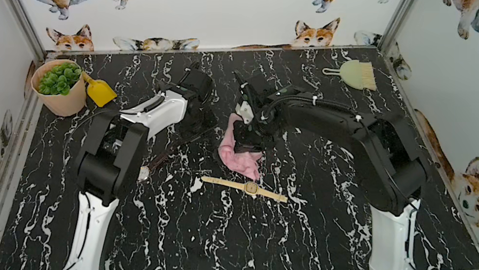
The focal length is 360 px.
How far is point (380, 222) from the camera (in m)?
0.590
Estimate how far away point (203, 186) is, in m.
0.935
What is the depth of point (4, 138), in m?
1.050
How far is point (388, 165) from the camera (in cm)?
53.3
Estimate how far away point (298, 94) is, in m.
0.720
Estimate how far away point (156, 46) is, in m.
1.271
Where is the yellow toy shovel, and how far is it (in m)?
(101, 94), 1.118 m
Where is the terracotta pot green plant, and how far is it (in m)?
(60, 85), 0.966 m
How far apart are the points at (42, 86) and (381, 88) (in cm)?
101.3
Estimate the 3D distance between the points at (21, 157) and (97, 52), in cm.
43.2
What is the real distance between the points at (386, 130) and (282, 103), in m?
0.190
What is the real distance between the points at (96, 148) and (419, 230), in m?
0.776
